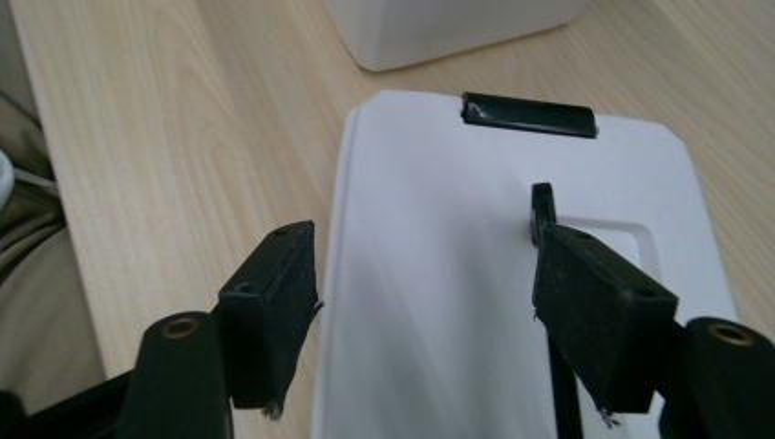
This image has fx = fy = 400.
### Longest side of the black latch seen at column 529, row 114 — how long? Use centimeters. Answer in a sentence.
Measured end to end, the black latch seen at column 529, row 114 is approximately 6.7 centimeters.

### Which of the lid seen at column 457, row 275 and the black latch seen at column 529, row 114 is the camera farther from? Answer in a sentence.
Between the lid seen at column 457, row 275 and the black latch seen at column 529, row 114, the greater distance from the camera belongs to the black latch.

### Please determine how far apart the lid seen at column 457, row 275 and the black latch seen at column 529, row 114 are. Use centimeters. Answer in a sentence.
A string stretched from the lid seen at column 457, row 275 to the black latch seen at column 529, row 114 would measure 8.9 centimeters.

